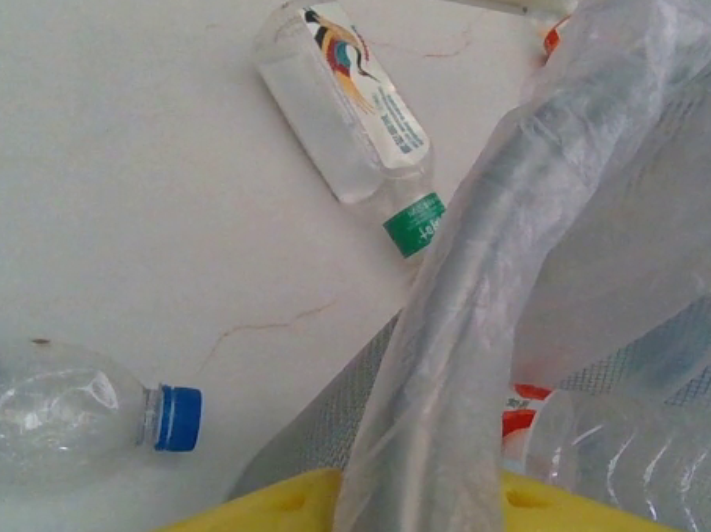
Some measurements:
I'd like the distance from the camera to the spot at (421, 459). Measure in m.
0.068
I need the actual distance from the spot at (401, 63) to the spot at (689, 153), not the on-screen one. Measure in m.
0.370
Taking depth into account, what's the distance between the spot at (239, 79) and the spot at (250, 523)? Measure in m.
0.394
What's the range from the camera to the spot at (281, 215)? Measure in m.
0.399
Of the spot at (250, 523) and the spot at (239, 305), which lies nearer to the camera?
spot at (250, 523)
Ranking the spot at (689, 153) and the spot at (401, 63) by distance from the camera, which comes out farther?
spot at (401, 63)
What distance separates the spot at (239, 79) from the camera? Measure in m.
0.429
